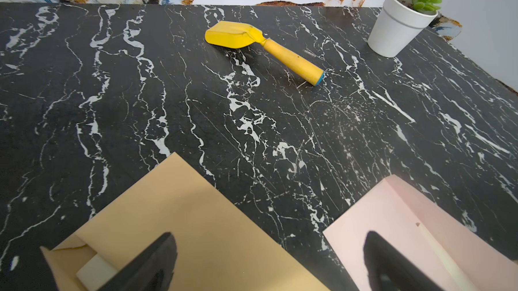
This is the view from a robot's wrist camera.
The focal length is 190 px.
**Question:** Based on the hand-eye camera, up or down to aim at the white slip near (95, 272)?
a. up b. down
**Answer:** b

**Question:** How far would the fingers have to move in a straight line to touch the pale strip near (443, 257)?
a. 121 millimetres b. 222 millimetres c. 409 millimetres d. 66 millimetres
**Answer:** b

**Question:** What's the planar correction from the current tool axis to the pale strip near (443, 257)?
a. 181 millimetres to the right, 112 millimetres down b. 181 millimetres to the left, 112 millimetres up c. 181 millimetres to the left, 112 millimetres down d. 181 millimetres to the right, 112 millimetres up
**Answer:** a

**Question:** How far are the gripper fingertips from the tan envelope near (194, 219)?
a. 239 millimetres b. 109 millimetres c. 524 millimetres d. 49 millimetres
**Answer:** b

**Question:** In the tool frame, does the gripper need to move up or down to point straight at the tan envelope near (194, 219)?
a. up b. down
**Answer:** b

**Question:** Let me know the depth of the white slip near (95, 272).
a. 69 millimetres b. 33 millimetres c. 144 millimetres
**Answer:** c

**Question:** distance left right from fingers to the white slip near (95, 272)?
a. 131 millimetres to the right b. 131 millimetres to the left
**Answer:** b

